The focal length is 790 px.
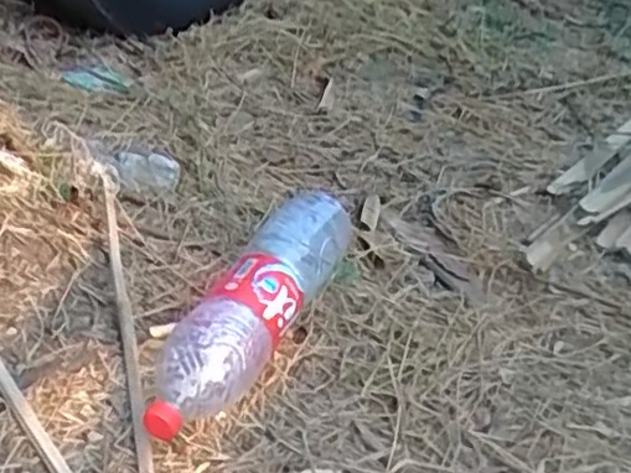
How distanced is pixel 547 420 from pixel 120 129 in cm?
62.8

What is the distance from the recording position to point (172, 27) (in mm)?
1302

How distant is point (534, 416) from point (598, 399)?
0.070 metres

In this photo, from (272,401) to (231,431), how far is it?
0.052 metres

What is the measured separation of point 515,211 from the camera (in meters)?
0.987

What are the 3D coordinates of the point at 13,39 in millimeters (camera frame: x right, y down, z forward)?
(-453, -296, 1173)

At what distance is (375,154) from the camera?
3.590 feet

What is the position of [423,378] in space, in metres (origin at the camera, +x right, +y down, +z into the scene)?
(0.102, 0.134, 0.746)

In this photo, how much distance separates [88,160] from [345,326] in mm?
363

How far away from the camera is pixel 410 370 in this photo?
29.65 inches

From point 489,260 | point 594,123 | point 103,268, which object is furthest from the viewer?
point 594,123

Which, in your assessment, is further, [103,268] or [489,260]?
[489,260]

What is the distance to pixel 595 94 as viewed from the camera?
126.2cm

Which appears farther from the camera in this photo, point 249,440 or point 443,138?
point 443,138

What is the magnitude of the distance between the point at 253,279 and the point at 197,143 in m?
0.350

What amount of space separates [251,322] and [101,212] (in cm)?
26.4

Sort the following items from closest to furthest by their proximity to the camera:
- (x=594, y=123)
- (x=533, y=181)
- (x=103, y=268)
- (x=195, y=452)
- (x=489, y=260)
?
(x=195, y=452) → (x=103, y=268) → (x=489, y=260) → (x=533, y=181) → (x=594, y=123)

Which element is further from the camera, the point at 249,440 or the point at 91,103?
the point at 91,103

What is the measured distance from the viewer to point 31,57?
1144 mm

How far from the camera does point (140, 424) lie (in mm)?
665

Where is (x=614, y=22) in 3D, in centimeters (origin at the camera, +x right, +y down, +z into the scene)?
(59.4, -42.6, 157.6)

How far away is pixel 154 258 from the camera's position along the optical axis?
33.30 inches

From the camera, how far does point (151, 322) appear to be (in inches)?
30.55
